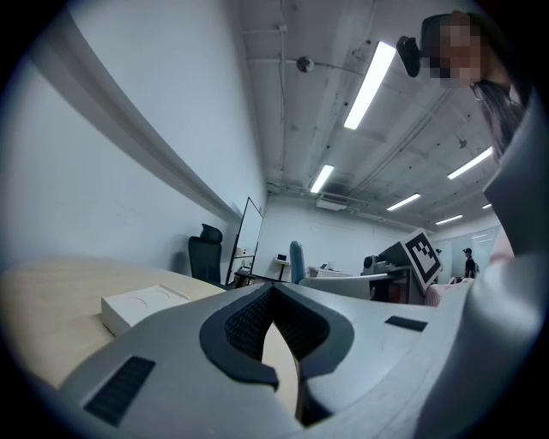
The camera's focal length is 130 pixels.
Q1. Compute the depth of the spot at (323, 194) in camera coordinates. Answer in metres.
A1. 3.840 m

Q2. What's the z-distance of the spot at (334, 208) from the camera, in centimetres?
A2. 421.8 cm

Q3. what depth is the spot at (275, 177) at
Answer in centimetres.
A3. 365.4 cm

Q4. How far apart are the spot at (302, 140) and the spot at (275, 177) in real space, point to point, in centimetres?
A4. 141.2 cm

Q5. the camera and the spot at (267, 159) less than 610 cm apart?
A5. yes

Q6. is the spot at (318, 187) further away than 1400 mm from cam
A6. yes

